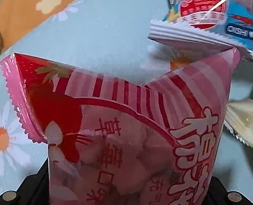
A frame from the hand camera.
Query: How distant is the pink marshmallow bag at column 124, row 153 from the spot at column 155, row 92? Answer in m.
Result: 0.026 metres
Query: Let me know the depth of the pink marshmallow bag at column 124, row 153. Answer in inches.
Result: 2.5 inches
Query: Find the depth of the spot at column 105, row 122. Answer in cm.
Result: 6.6 centimetres
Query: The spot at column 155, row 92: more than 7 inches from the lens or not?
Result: nope
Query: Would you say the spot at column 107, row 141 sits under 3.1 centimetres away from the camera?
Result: nope
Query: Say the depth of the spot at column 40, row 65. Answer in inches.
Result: 3.1 inches
